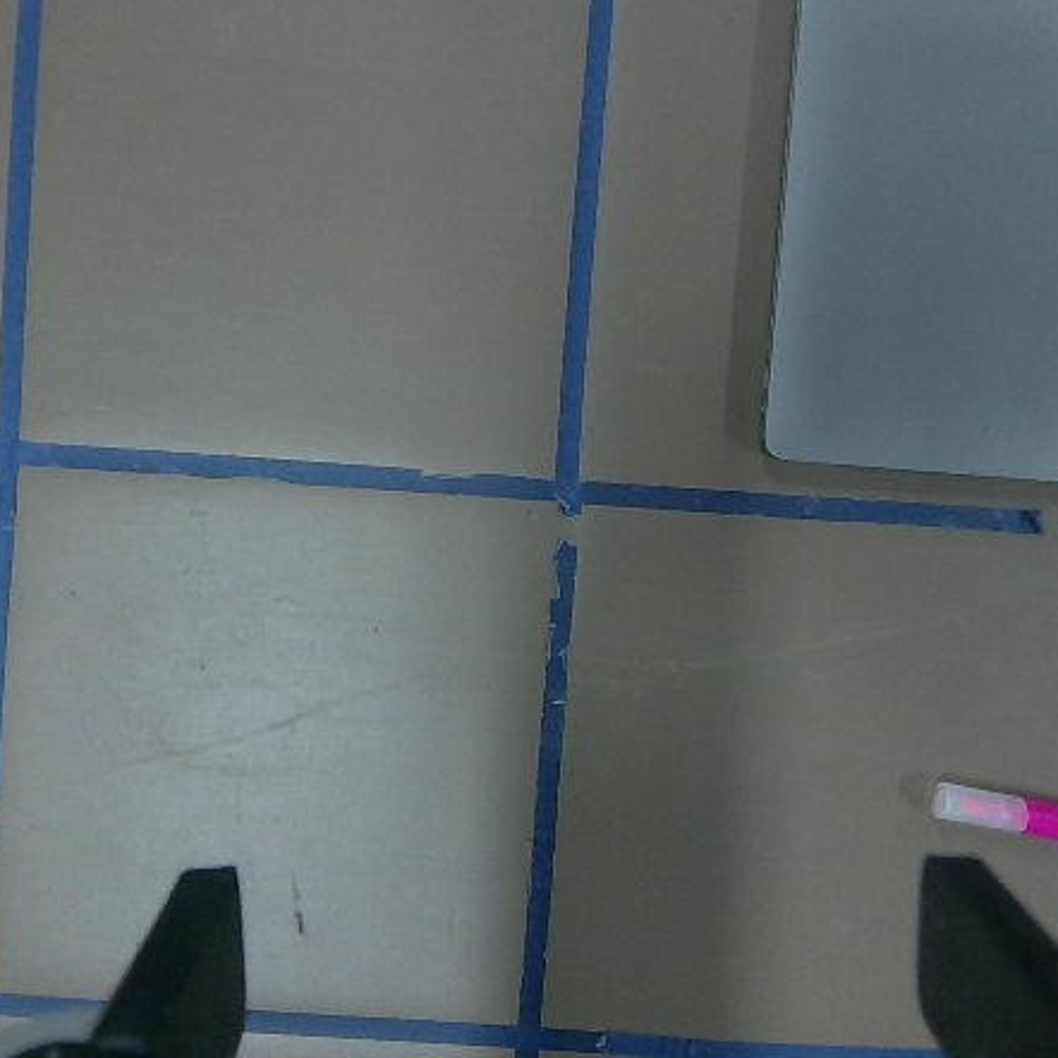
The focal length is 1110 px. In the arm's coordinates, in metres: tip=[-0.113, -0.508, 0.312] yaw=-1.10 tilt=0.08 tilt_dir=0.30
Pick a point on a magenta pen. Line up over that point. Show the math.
Magenta pen: at (956, 805)
Going straight down, the gripper lands at: (507, 602)
Offset right in the picture ≈ 0.192 m
Offset up in the picture ≈ -0.089 m
Picture right, in the arm's axes = (cos(yaw), sin(yaw)) = (cos(-1.10), sin(-1.10)) = (0.454, -0.891)
Picture up, in the arm's axes = (-sin(yaw), cos(yaw)) = (0.891, 0.454)
Move = offset right × picture right + offset up × picture up = 0.192 × (0.454, -0.891) + (-0.089) × (0.891, 0.454) = (0.008, -0.211) m
Target = tip + move = (-0.113, -0.508) + (0.008, -0.211) = (-0.105, -0.719) m
Length of the move = √(0.008² + (-0.211)²) = 0.211 m
Lined up before the move (within 0.02 m)? 0.211 ≥ 0.02, so no
